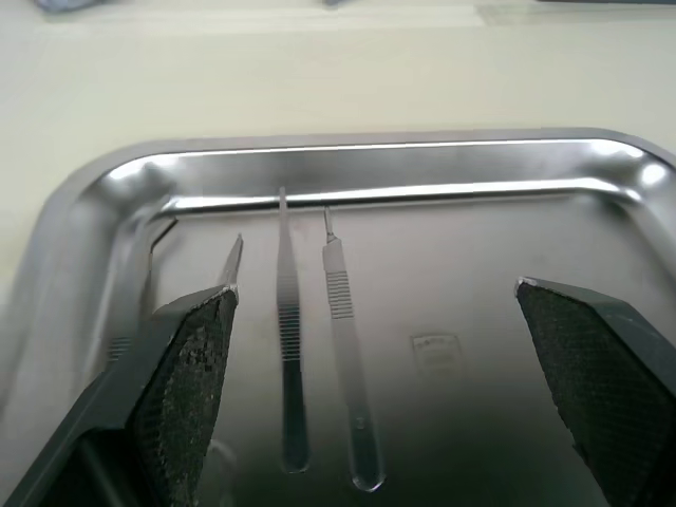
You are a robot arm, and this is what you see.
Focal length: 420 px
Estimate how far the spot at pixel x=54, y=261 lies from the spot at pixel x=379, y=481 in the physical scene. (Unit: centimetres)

12 cm.

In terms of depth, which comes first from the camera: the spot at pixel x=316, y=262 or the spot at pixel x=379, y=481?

The spot at pixel x=379, y=481.

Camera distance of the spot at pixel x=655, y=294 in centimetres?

18 cm.

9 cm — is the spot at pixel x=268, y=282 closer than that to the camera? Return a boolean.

False

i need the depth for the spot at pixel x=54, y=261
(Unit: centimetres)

13 cm.

